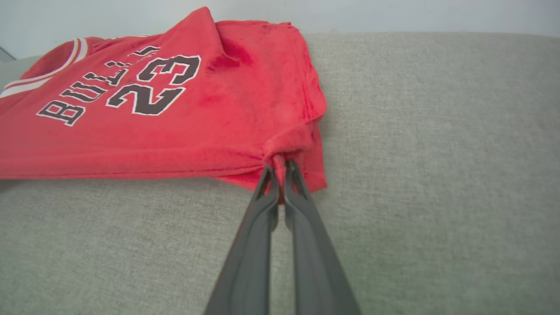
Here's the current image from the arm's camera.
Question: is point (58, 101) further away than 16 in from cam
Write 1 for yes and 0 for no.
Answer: 0

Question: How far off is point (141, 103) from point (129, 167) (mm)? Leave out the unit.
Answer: 86

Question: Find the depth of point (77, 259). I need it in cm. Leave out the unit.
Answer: 14

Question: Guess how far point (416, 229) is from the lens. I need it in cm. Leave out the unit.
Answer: 12

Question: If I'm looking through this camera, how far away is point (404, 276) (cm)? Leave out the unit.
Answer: 11

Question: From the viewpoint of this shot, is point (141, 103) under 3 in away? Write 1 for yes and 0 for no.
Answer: 0

